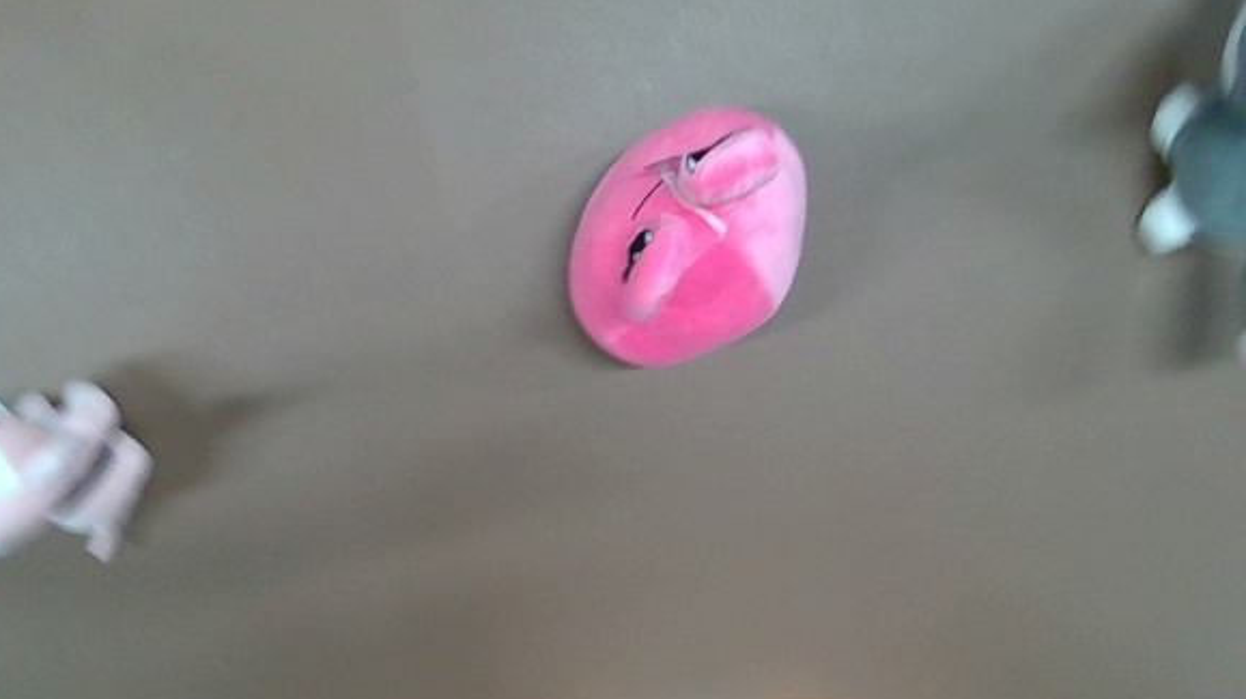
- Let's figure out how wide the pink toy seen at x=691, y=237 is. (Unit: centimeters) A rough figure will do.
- About 18 centimeters, judging by the image.
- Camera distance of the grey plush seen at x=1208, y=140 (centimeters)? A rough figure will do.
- 57 centimeters from the camera.
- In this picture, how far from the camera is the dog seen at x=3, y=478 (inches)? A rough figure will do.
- That's 23 inches.
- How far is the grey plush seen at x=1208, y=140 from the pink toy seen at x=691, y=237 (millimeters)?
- Close to 384 millimeters.
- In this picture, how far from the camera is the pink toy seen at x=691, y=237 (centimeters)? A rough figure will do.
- Estimated at 50 centimeters.
